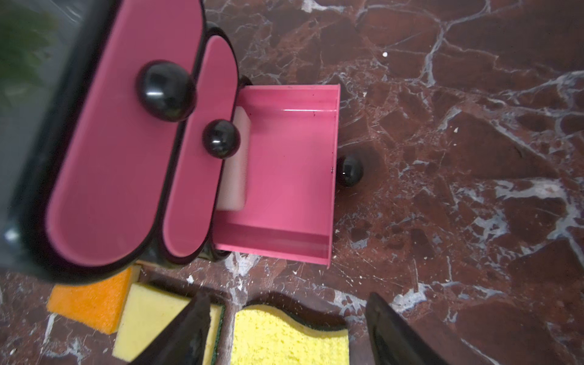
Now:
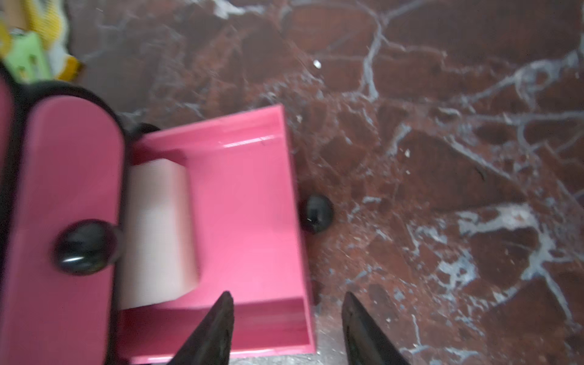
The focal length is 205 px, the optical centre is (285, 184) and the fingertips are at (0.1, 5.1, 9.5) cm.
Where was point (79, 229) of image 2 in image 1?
[221, 123]
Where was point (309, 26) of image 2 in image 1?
[381, 25]
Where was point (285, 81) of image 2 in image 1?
[356, 64]
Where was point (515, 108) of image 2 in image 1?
[555, 104]
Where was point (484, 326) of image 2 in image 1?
[510, 272]
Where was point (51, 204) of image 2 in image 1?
[206, 104]
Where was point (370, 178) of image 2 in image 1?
[421, 146]
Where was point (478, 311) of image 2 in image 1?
[506, 259]
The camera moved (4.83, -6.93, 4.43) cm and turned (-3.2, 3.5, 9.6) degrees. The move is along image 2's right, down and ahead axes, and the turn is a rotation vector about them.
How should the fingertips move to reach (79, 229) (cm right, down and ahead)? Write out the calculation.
Same point in image 1: (221, 123)
Lens distortion: small
With the camera's turn undone = (221, 123) rotated by (3.2, -3.5, -9.6) degrees = (195, 122)
Disparity in x = 195 − 79 = 116 px
Pixels from centre = 195 − 285 = -90 px
Depth = (focal length × move right − pixels from centre × move ahead) ÷ disparity = (205 × 4.83 − (-90) × 4.43) ÷ 116 = (990.15 − (-398.7)) ÷ 116 = 1388.85 ÷ 116 = 12.0 cm
Right of the camera = (x − centre x) × depth ÷ focal length = (79 − 285) × 12.0 ÷ 205 = -12.1 cm
Down from the camera = (y − centre y) × depth ÷ focal length = (229 − 184) × 12.0 ÷ 205 = 2.6 cm
Offset = (right, down, depth) − fingertips = (-12.1, 2.6, 12.0) − (0.1, 5.1, 9.5) = (-12.2, -2.5, 2.5) cm
If I closed now, would that point be between the fingertips? no
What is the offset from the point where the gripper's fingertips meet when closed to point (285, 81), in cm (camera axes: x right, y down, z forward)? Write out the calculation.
Same point in image 1: (356, 64)
Lens distortion: small, but non-square pixels can throw off triangulation
Estimated depth ≈ 21.5 cm
Right of the camera ≈ 0.0 cm
Down from the camera ≈ -10.1 cm
Offset = (right, down, depth) − fingertips = (0.0, -10.1, 21.5) − (0.1, 5.1, 9.5) = (-0.1, -15.2, 12.0) cm
If I closed now, would that point be between the fingertips? no
